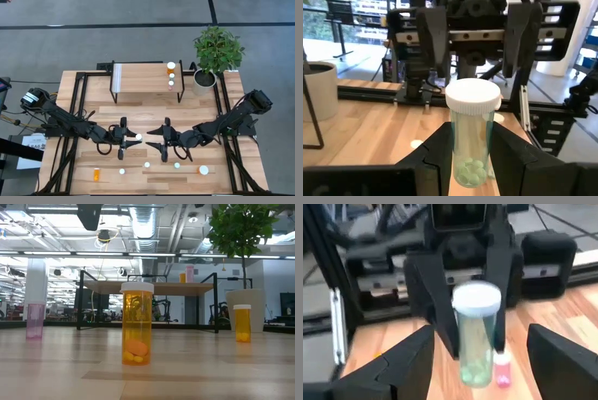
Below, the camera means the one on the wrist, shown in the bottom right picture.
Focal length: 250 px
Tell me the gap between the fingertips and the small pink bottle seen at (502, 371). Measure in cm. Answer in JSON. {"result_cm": 29.8}
